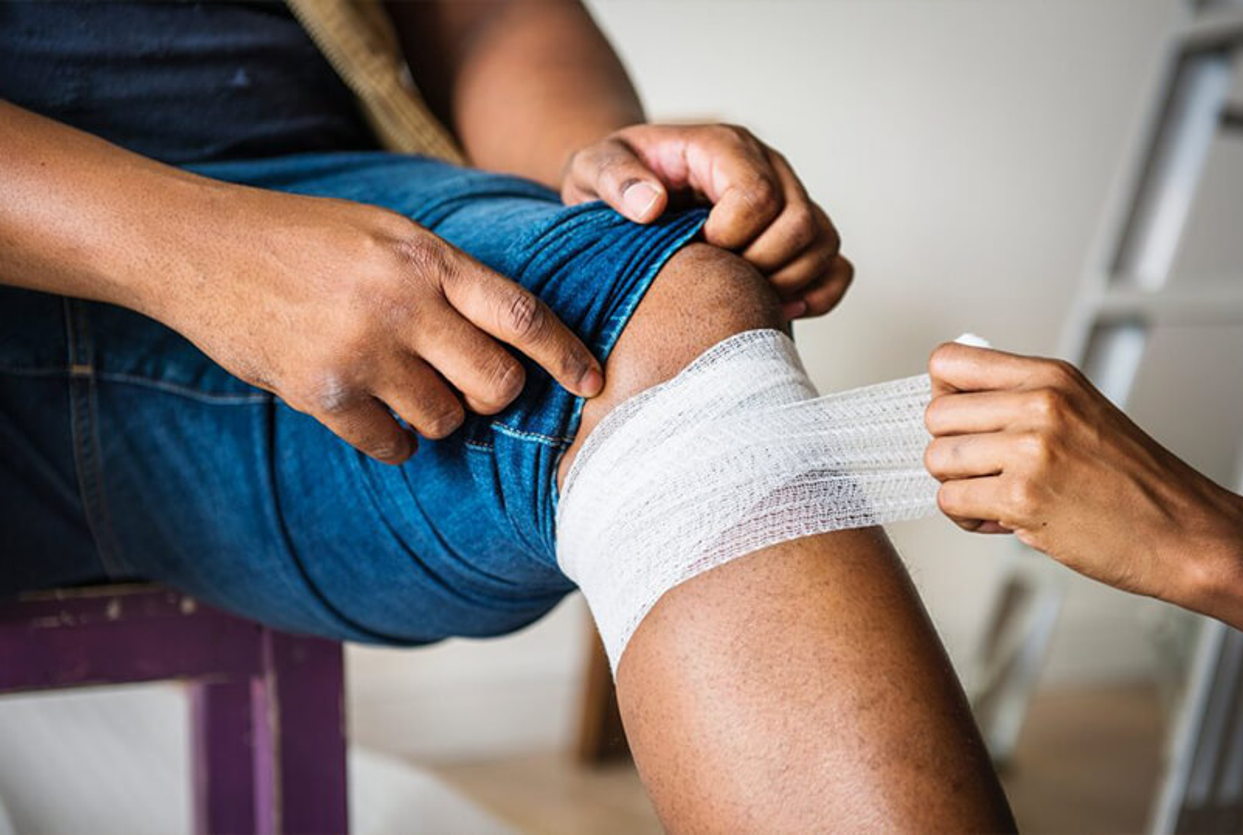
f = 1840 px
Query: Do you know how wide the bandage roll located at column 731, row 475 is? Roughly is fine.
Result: Best guess: 8 cm.
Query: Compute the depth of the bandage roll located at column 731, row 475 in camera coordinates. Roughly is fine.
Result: It's about 77 cm away.
